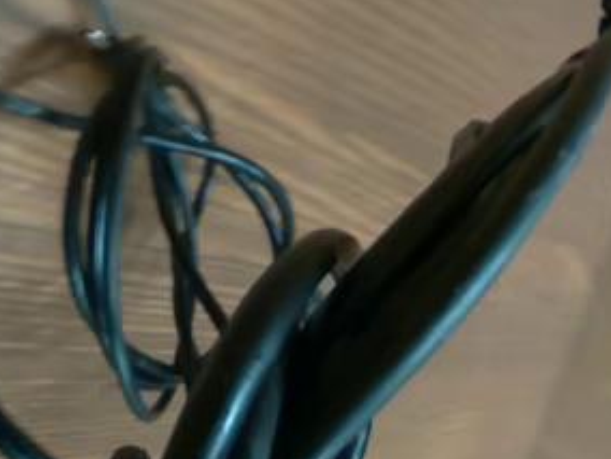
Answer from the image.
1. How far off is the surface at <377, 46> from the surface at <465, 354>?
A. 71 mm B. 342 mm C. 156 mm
B
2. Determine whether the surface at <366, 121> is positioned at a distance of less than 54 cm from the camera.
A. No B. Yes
B
